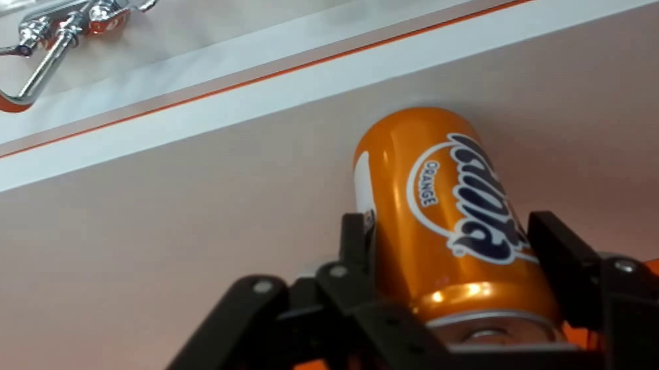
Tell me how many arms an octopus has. An octopus has eight arms.
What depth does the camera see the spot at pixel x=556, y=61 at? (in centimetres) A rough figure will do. Estimated at 19 cm.
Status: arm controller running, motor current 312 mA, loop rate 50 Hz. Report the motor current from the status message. 312 mA
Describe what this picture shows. A black gripper is around an orange Fanta can, with a plain pale surface, a white strip with a thin orange line and a shiny metal fixture behind it.
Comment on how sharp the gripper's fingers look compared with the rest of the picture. Dark and slightly blurred
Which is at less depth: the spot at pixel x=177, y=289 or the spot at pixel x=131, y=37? The spot at pixel x=177, y=289 is in front.
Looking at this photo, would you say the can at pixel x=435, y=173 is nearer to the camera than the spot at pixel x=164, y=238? yes
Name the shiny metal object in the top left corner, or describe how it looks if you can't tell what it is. It is a shiny chrome fixture with a bar and rounded fittings, but exactly what it is isn't clear.
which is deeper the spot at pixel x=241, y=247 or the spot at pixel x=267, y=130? The spot at pixel x=241, y=247, I'd say.
